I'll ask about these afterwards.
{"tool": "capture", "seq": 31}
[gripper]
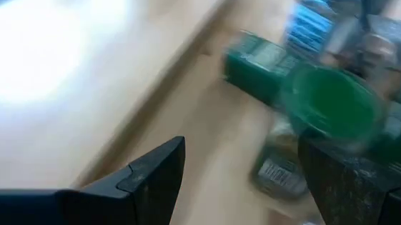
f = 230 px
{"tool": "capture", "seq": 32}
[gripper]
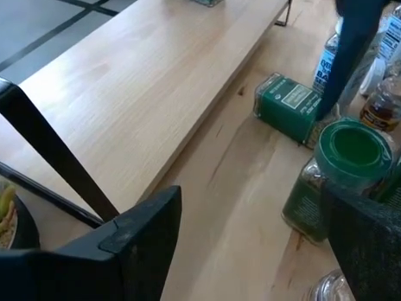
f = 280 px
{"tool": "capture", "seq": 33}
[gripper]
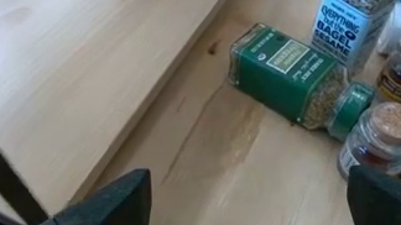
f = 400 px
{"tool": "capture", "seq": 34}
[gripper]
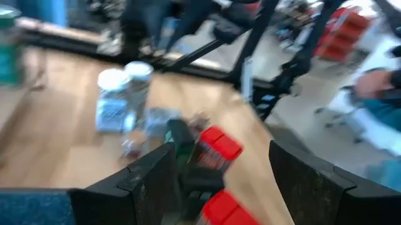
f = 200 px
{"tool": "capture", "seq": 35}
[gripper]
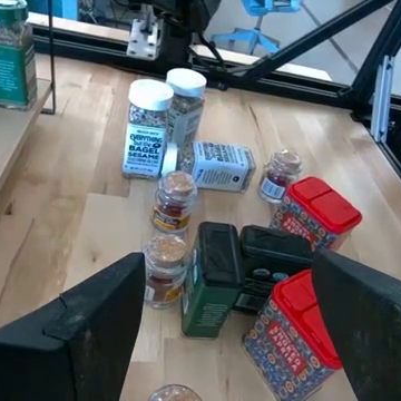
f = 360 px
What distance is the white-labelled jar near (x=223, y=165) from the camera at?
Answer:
~0.416 m.
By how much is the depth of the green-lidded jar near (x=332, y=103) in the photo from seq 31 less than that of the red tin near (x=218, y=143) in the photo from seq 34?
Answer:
0.203 m.
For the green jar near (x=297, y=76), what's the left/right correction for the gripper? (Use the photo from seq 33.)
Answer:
Right: 0.052 m.
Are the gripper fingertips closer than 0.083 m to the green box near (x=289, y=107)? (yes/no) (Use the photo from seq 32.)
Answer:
No.
